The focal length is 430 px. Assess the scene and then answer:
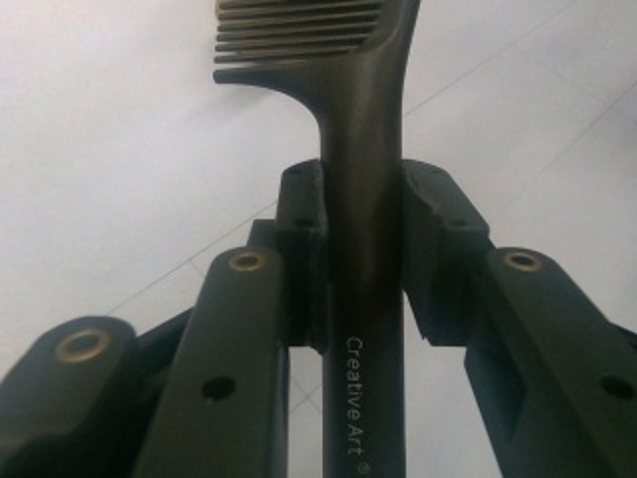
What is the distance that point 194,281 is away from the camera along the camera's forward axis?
222 millimetres

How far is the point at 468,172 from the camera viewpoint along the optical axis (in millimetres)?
272

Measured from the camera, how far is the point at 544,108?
30.8 cm

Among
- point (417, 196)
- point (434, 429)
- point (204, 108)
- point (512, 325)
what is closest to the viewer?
point (512, 325)

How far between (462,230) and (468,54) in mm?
308

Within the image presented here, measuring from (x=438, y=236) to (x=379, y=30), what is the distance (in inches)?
1.78

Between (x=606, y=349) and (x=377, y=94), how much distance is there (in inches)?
2.42

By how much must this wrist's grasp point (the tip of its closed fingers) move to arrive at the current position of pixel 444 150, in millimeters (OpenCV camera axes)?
(75, -53, 173)

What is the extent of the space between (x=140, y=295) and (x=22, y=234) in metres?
0.075

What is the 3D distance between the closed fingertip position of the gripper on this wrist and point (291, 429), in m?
0.120

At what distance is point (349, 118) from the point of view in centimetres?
9.0

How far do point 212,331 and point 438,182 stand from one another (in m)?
0.059

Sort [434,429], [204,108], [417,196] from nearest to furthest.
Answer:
[417,196], [434,429], [204,108]

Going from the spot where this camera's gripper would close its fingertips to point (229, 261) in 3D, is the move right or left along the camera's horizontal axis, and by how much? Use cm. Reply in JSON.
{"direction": "left", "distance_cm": 2.5}

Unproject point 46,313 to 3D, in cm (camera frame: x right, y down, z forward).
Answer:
(-12.9, 3.6, 20.9)

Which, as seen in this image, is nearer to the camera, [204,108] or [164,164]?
[164,164]

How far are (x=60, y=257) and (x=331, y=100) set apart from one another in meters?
0.194

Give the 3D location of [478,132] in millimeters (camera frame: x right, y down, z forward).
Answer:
(110, -73, 291)

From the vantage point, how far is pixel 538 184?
27.0 centimetres

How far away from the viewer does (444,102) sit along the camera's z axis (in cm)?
30.5

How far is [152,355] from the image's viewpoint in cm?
7.2

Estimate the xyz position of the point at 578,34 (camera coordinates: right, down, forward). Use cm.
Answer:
(22.3, -17.5, 36.1)

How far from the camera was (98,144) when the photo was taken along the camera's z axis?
0.266 m

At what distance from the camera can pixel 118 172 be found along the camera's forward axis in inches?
10.05

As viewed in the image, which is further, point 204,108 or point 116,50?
point 116,50

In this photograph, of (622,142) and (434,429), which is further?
(622,142)

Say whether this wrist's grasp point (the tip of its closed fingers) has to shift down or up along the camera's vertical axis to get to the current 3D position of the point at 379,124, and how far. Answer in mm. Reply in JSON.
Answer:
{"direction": "up", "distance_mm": 19}
